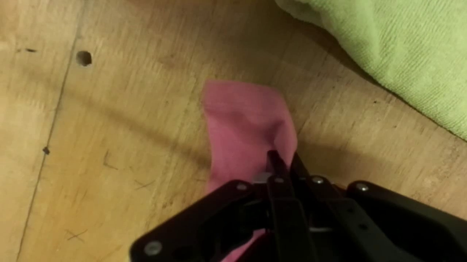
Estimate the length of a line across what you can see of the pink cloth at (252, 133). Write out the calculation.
True span: about 5.4 cm
Opposite edges: (209, 136), (294, 132)
Apparent span = sqrt((294 - 209)^2 + (136 - 132)^2) = 85 px
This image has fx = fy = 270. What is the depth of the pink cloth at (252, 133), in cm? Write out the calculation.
Depth = focal length * true span / apparent span = 270 * 5.4 / 85 = 17.2 cm
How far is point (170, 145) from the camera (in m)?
0.177
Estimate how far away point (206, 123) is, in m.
0.173
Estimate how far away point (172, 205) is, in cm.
18.7
